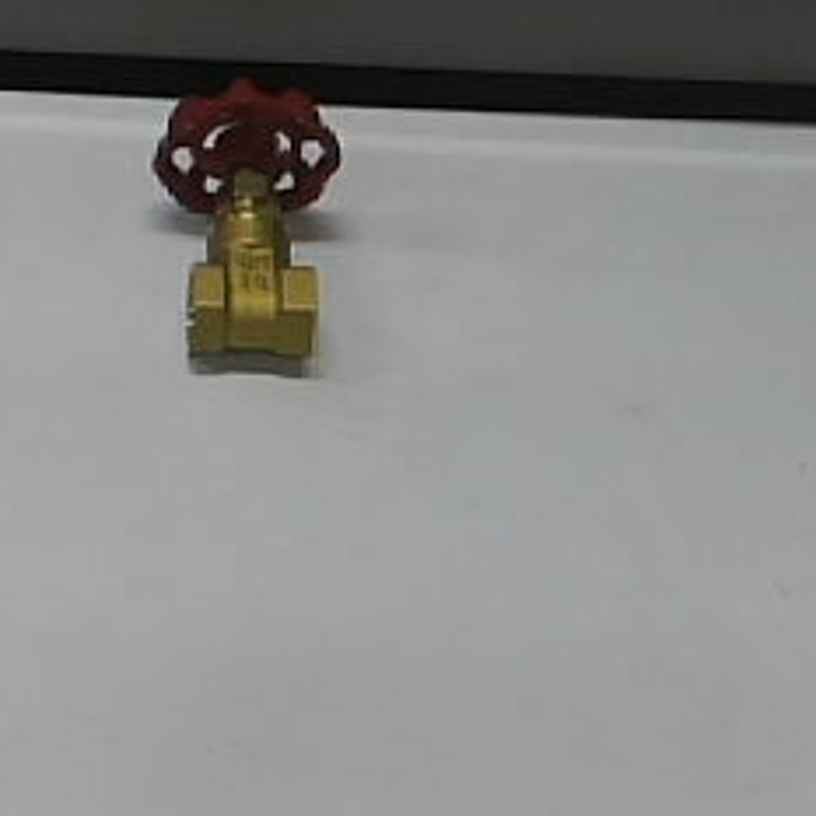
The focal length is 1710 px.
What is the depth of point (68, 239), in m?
0.503
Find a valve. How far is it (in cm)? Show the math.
Position in the image: (243, 155)
Edges: (246, 78), (246, 351)
Apparent size = 351 - 78 = 273 px
True size ≈ 7.4 cm
Distance from the camera = focal length × true size / apparent size = 1710 × 7.4 / 273 = 46.4 cm
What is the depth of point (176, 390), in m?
0.469
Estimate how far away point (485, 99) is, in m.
0.564
